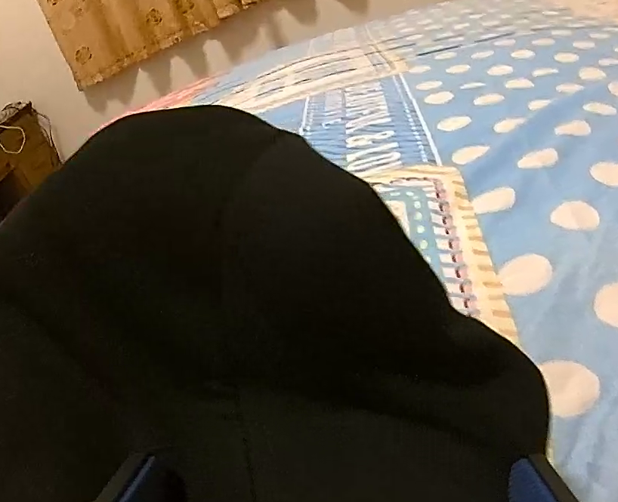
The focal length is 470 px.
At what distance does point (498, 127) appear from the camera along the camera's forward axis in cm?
35.2

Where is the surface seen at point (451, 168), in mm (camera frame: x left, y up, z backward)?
(-101, 61, -324)

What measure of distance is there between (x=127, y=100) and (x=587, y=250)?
1979 millimetres

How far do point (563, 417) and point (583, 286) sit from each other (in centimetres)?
7.3

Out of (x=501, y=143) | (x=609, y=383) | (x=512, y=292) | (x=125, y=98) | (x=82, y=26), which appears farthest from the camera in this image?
(x=125, y=98)

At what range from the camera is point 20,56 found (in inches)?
66.23

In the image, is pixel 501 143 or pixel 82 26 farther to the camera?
pixel 82 26

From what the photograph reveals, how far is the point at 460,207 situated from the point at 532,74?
0.26 meters

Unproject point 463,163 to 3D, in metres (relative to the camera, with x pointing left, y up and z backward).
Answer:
(-0.110, 0.066, -0.324)

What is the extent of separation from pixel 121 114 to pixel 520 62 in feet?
5.91

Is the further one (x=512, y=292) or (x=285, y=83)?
(x=285, y=83)

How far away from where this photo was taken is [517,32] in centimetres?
57.4

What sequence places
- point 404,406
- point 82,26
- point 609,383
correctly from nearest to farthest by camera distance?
point 404,406, point 609,383, point 82,26

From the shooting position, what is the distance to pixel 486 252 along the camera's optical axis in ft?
0.79

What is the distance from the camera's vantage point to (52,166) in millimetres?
1899

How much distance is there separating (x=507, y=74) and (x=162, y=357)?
46.1 centimetres

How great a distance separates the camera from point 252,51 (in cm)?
170.1

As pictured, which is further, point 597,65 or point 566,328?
point 597,65

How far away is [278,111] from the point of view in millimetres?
583

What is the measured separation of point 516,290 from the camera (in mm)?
213

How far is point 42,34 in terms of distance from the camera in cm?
163.4

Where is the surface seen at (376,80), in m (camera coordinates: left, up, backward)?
(-0.081, 0.217, -0.559)

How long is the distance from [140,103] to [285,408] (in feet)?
6.50
